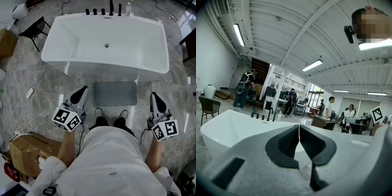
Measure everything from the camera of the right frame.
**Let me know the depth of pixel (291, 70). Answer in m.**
Approx. 3.397 meters.

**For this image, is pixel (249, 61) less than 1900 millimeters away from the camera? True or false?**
False.

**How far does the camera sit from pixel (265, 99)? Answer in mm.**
Approx. 2618 millimeters.

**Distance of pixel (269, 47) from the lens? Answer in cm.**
Approx. 192.1 centimeters.

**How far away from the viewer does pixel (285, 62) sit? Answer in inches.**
Approx. 116.8 inches.

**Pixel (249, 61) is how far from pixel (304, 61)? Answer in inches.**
Approx. 148.5 inches.

